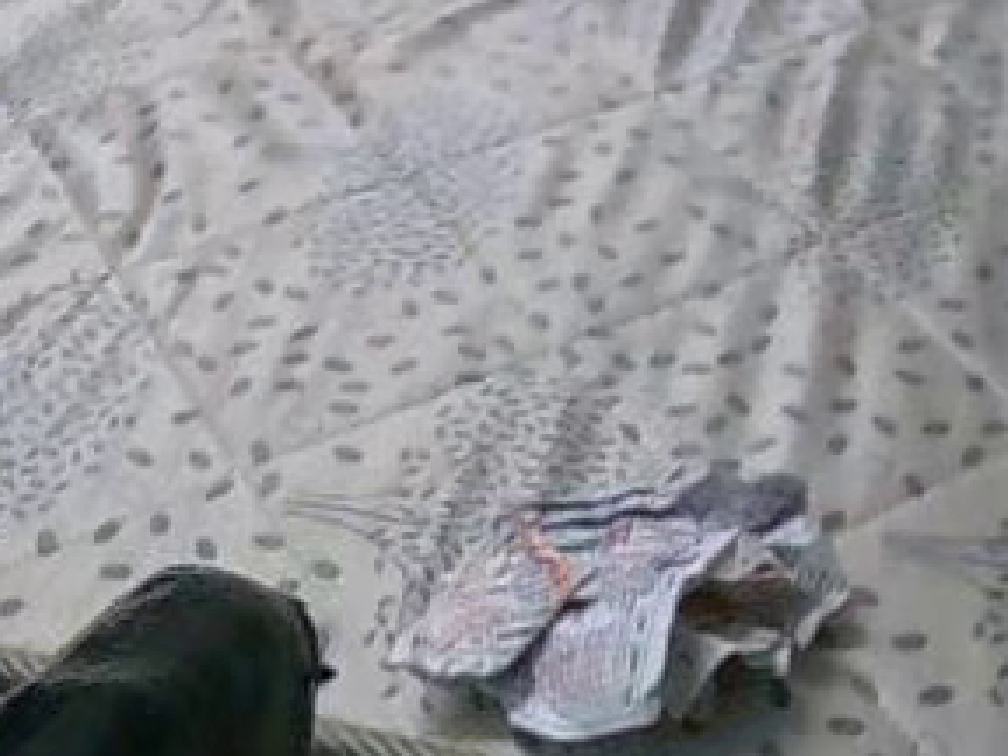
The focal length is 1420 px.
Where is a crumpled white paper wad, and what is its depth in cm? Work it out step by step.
Location: (628, 600)
Endpoints: (392, 655), (834, 566)
Size in pixels = √((834 - 392)² + (655 - 566)²) = 451 px
Actual size ≈ 10.7 cm
Distance = focal length × actual size / size in pixels = 1420 × 10.7 / 451 = 33.7 cm
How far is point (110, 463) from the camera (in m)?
0.384
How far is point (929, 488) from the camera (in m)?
0.384
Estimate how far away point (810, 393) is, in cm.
40.6
